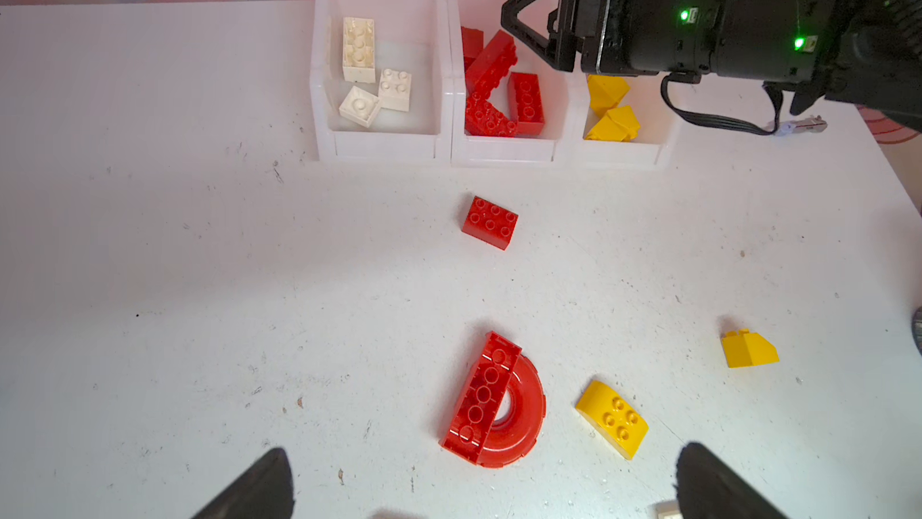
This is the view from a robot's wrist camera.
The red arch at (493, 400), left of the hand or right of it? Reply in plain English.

Right, that's it.

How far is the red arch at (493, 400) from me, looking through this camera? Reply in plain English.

Roughly 32.7 centimetres.

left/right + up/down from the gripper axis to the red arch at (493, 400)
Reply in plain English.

Move 1.2 centimetres to the right and 16.4 centimetres down.

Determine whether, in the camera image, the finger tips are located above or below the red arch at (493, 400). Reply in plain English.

The finger tips appear below the red arch at (493, 400) in the camera image.

